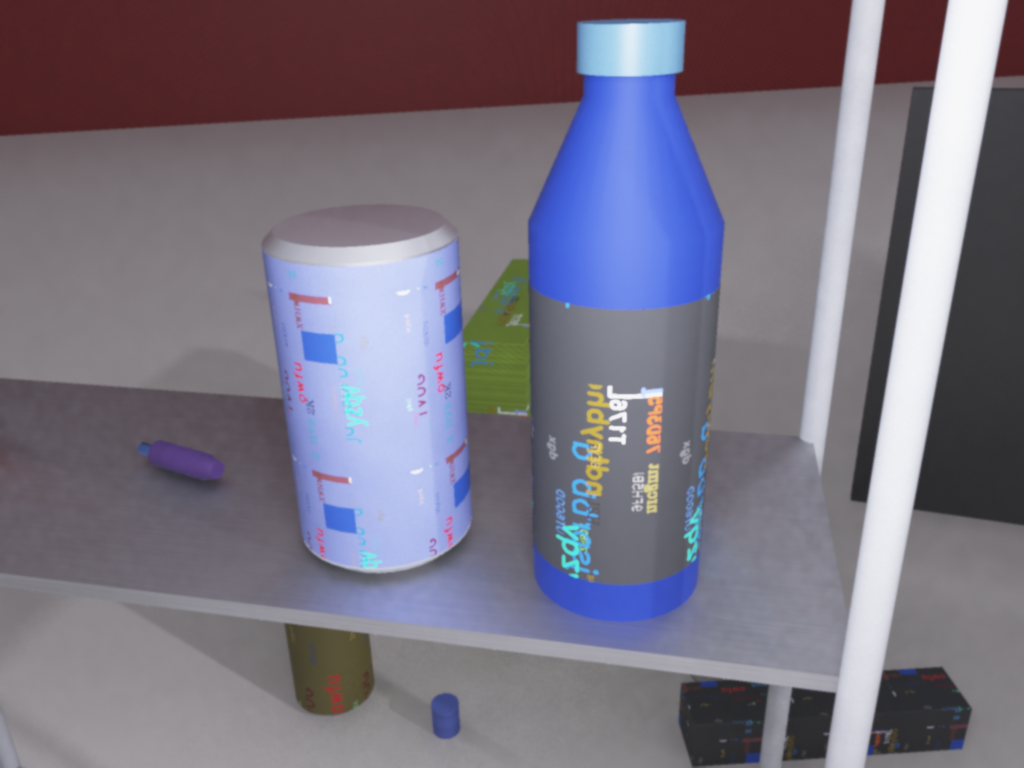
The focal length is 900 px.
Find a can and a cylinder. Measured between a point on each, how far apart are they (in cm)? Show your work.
Can: at (372, 381), depth ≈ 29.2 cm
Cylinder: at (445, 715), depth ≈ 65.7 cm
Gap across the image ≈ 24.3 cm
Depth gap = 65.7 − 29.2 = 36.5 cm
Total distance = √(gap across the image² + depth gap²) = √(24.3² + 36.5²) = 43.8 cm
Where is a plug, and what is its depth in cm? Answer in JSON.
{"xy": [182, 460], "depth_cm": 39.0}
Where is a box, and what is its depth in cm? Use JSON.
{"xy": [898, 723], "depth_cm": 63.2}
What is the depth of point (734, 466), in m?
0.39
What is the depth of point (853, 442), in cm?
107.0
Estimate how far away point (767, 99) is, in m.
3.95
